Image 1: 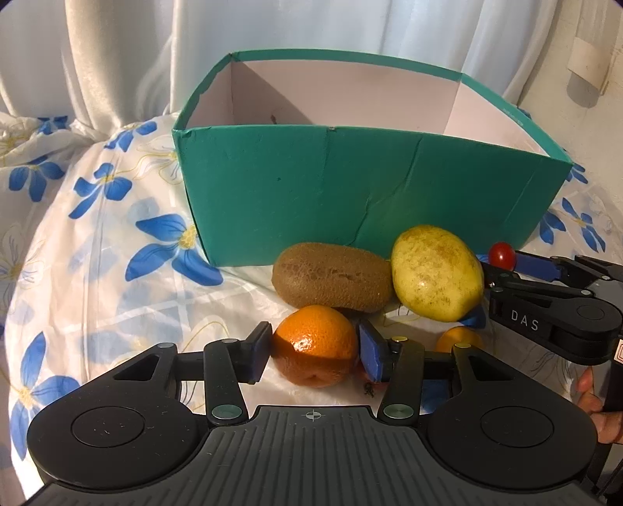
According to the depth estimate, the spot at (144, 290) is 0.183 m from the camera.
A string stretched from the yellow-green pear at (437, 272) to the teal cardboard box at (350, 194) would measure 0.066 m.
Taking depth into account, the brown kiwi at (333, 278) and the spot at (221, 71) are 0.220 m apart.
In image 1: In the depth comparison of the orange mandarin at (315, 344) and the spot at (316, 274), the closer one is the orange mandarin at (315, 344).
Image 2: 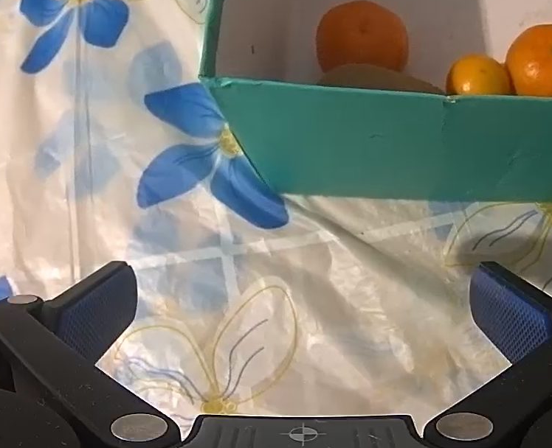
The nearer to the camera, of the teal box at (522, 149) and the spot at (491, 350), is the teal box at (522, 149).
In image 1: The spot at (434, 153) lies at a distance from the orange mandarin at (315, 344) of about 0.115 m.
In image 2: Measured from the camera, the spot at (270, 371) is 0.245 m away.
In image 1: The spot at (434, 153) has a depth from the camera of 0.140 m.
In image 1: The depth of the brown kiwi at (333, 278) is 0.166 m.
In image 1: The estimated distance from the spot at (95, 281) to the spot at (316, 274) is 0.175 m.
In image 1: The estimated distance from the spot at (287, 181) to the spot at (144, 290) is 0.130 m.
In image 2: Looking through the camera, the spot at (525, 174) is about 0.203 m away.
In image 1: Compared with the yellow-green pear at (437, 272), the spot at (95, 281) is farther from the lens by 0.031 m.
